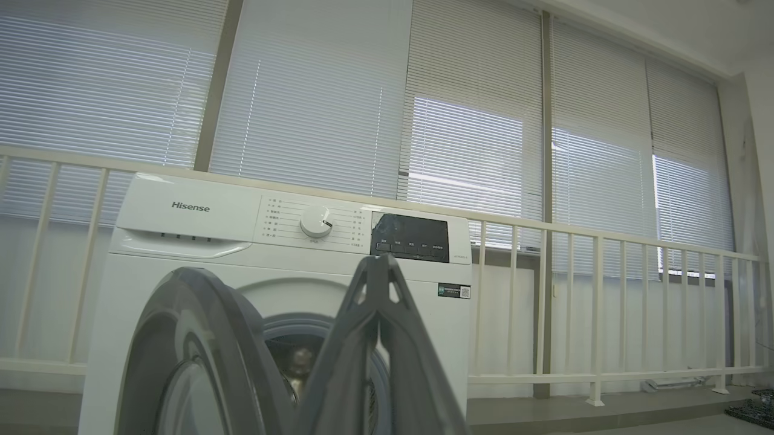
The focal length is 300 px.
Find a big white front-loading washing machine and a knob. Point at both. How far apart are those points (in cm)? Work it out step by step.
Big white front-loading washing machine: at (280, 242), depth ≈ 46.5 cm
Knob: at (315, 218), depth ≈ 47.8 cm
Gap in the image plane ≈ 6.4 cm
Depth gap = 47.8 − 46.5 = 1.3 cm
Straight-line distance = √(gap in the image plane² + depth gap²) = √(6.4² + 1.3²) = 6.5 cm
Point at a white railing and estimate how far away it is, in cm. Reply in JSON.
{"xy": [710, 328], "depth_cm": 159.5}
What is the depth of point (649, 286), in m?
1.530
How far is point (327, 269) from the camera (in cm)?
47.2
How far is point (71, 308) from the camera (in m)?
1.007
